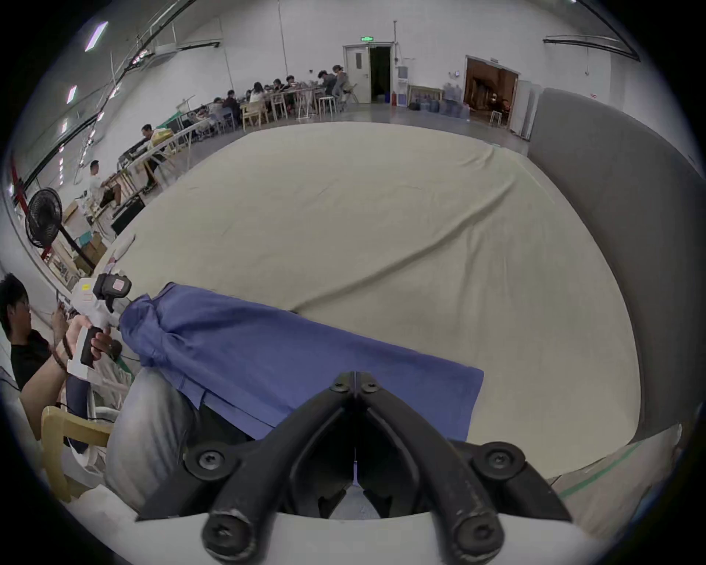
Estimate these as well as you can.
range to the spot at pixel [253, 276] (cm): 35.3
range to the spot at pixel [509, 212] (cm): 44.8
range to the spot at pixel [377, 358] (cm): 20.1
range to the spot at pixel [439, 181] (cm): 53.9
